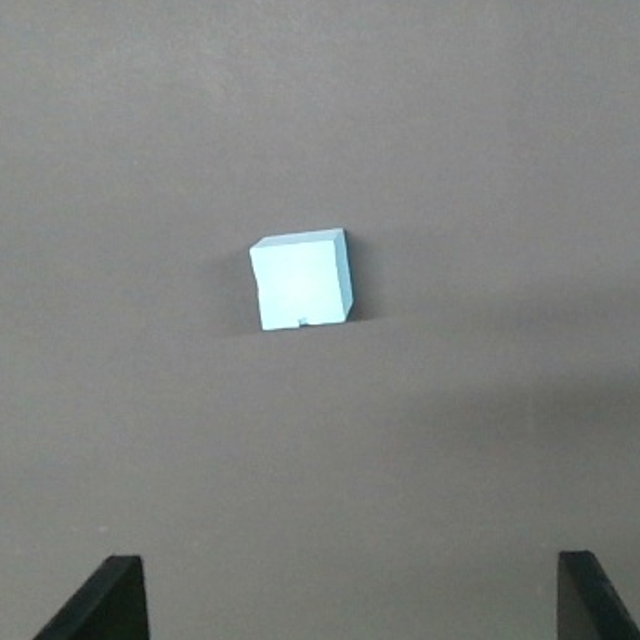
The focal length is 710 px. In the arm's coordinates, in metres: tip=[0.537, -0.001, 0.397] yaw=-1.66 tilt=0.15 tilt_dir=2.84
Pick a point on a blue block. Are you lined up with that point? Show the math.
Blue block: pixel (303, 268)
Going straight down, the gripper lands at: (402, 290)
Offset right in the image ≈ -0.067 m
Offset up in the image ≈ 0.027 m
Image right, in the arm's axes = (cos(yaw), sin(yaw)) = (cos(-1.66), sin(-1.66)) = (-0.089, -0.996)
Image up, in the arm's axes = (-sin(yaw), cos(yaw)) = (0.996, -0.089)
Move = offset right × image right + offset up × image up = -0.067 × (-0.089, -0.996) + 0.027 × (0.996, -0.089) = (0.033, 0.064) m
Target = tip + move = (0.537, -0.001) + (0.033, 0.064) = (0.570, 0.063) m
Length of the move = √(0.033² + 0.064²) = 0.072 m
Lined up (within 0.02 m)? 0.072 ≥ 0.02, so no
